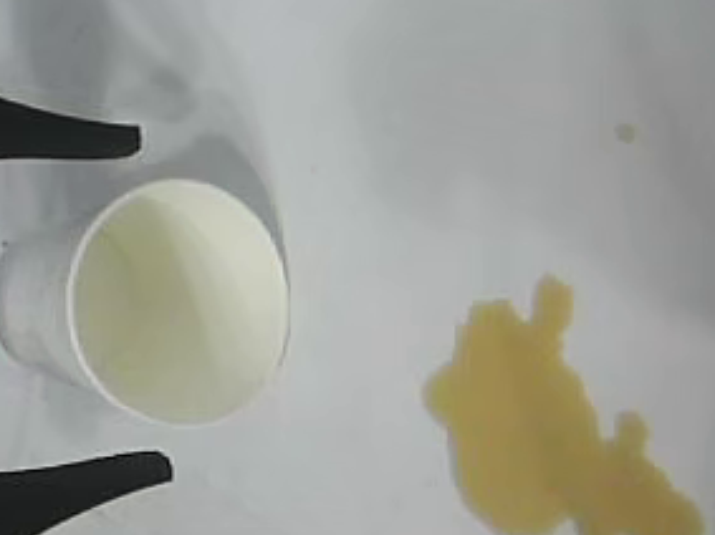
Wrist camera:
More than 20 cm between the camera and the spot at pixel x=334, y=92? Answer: yes
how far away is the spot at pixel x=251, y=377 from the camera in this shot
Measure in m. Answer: Roughly 0.372 m from the viewpoint.
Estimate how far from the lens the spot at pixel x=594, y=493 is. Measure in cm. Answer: Its depth is about 30.5 cm.
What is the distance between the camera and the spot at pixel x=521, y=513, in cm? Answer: Roughly 31.8 cm.
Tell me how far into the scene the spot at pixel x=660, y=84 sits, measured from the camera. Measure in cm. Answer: I'd say 29.6 cm.
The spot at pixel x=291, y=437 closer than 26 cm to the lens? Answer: no
